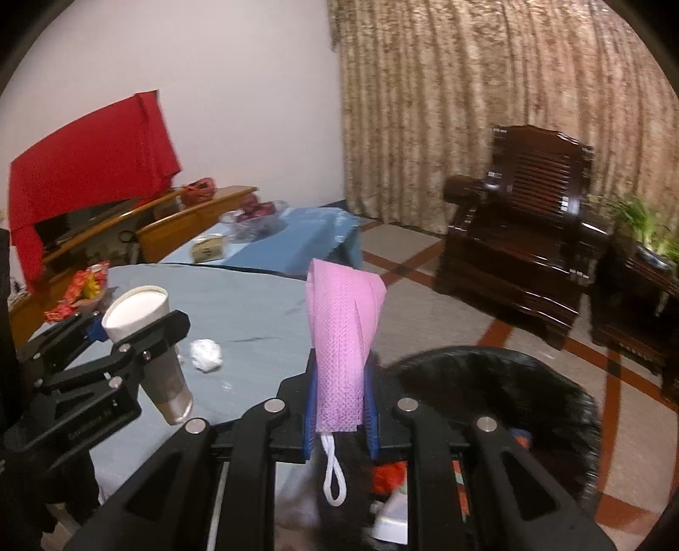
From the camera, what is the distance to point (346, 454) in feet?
0.76

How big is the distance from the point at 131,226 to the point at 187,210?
0.51m

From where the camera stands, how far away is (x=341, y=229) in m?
1.08

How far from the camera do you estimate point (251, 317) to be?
491 mm

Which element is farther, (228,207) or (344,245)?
(228,207)

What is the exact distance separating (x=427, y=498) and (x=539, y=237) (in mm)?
1605

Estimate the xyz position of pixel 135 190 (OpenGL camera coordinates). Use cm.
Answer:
(-116.0, 56.6, -106.3)

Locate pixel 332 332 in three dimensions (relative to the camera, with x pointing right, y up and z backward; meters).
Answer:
(-0.003, -0.018, -0.110)

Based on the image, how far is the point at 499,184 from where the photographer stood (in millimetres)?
1335

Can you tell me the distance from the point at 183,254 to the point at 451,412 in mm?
965

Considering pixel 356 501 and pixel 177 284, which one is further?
pixel 177 284

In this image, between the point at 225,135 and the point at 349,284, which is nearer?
the point at 349,284

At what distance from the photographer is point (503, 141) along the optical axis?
1.22 m

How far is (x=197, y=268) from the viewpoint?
0.70 m

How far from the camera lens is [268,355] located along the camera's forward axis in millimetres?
402

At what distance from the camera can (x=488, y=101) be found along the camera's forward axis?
1238mm

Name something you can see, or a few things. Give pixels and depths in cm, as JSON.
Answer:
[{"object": "fruit bowl", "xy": [255, 218], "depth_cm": 81.7}, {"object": "trash bin", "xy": [509, 373], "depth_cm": 30.5}, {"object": "crumpled tissue", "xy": [206, 355], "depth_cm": 36.2}, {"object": "armchair", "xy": [518, 237], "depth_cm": 113.6}, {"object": "face mask", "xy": [342, 339], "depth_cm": 10.7}]

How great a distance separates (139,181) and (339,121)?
1981 mm
